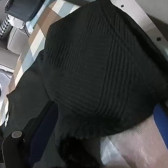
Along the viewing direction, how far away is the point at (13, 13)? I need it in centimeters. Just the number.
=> 87.5
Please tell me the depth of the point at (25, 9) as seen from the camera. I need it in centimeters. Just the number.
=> 89.1
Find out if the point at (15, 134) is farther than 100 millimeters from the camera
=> nope
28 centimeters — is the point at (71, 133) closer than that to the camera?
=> yep
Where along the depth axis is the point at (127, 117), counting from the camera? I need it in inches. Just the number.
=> 5.9
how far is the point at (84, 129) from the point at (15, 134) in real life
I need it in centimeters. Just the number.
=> 9.9
